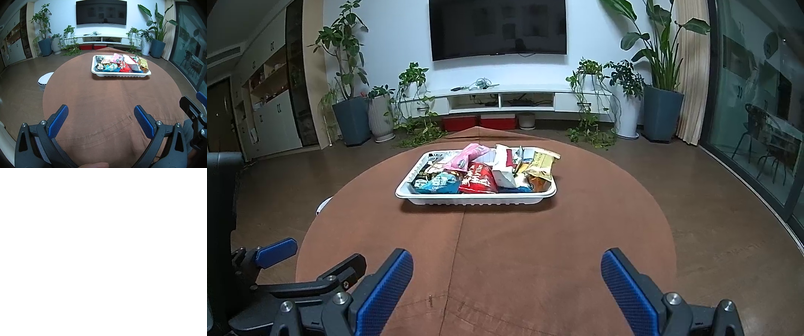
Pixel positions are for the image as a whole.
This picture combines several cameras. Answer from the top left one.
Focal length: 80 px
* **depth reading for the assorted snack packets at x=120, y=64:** 12.5 inches.
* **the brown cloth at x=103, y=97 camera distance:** 9.3 inches.
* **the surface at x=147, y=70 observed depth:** 11.8 inches.
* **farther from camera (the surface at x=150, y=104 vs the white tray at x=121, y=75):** The white tray at x=121, y=75.
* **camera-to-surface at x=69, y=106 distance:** 8.2 inches.
